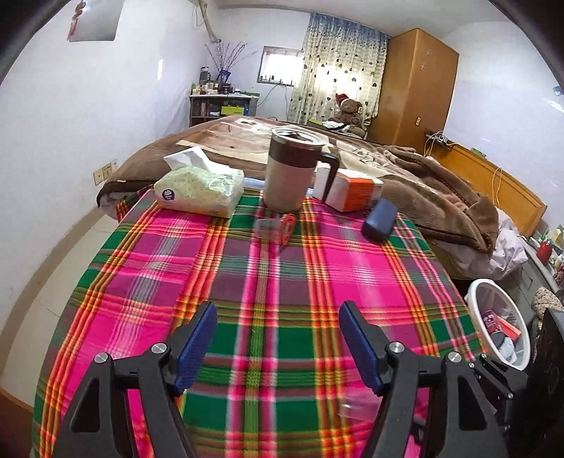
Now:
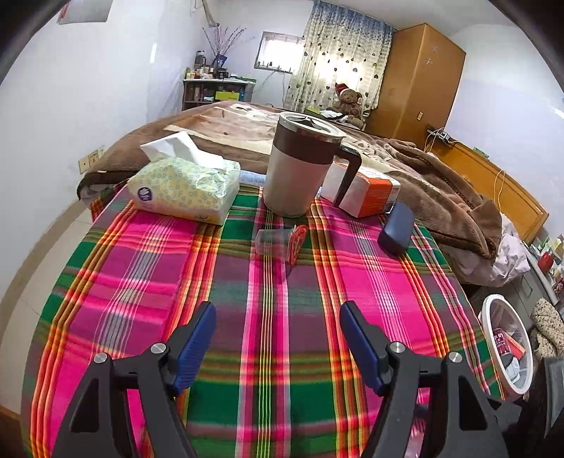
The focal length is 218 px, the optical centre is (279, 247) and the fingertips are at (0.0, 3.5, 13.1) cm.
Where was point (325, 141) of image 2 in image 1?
[309, 150]
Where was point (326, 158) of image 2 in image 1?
[311, 163]
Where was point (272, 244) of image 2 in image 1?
[269, 230]
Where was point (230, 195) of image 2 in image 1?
[236, 195]
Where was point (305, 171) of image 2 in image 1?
[295, 175]
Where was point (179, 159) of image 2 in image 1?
[195, 167]
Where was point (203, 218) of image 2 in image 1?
[215, 213]
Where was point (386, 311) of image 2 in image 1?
[364, 283]
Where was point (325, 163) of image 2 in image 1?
[311, 167]
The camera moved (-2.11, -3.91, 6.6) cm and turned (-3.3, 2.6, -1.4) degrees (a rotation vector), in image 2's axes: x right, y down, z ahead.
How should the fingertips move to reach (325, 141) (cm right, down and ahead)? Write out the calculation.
Same point in image 1: (309, 150)
Lens distortion: too large to triangulate
Depth by eye ≈ 22.9 cm
Right of the camera ≈ 5.4 cm
Down from the camera ≈ -12.3 cm
From the fingertips = (right, down, depth) − fingertips = (5.4, -12.3, 22.9) − (0.0, 3.5, 13.1) = (5.4, -15.8, 9.8) cm
Between the fingers? no
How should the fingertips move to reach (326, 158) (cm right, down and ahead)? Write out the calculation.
Same point in image 1: (311, 163)
Lens distortion: too large to triangulate
Depth by eye ≈ 24.9 cm
Right of the camera ≈ 5.8 cm
Down from the camera ≈ -11.0 cm
From the fingertips = (right, down, depth) − fingertips = (5.8, -11.0, 24.9) − (0.0, 3.5, 13.1) = (5.8, -14.5, 11.8) cm
Between the fingers? no
